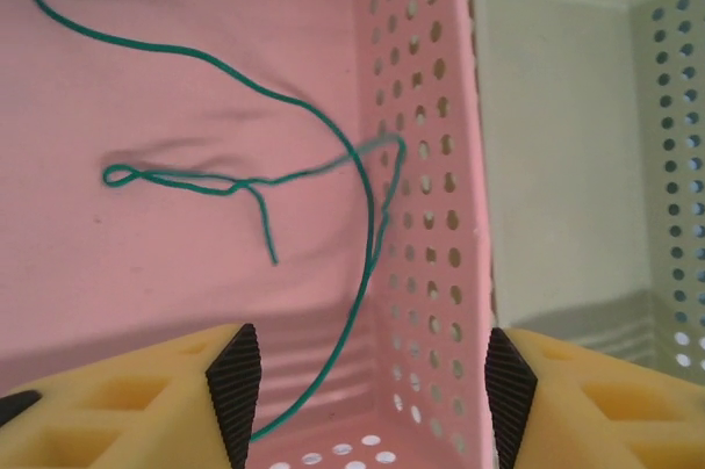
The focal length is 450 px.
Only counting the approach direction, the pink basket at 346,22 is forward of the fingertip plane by 18 cm.
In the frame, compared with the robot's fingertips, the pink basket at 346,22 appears higher.
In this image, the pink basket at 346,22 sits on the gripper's left.
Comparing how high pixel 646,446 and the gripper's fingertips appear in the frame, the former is lower.
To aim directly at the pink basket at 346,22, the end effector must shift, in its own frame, up.
